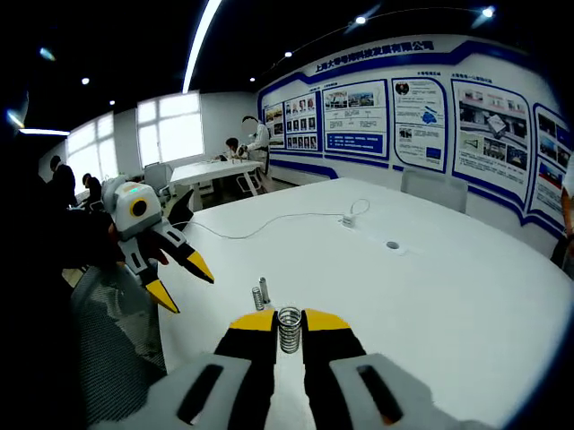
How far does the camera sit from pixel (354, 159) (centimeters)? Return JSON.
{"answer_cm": 252.9}
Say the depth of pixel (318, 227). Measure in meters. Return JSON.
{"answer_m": 0.609}
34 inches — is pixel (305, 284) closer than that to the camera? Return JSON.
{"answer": true}
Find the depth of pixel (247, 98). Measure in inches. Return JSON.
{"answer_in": 167.5}
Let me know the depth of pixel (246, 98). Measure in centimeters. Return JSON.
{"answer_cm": 423.7}
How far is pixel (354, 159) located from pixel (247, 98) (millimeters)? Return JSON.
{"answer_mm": 3636}
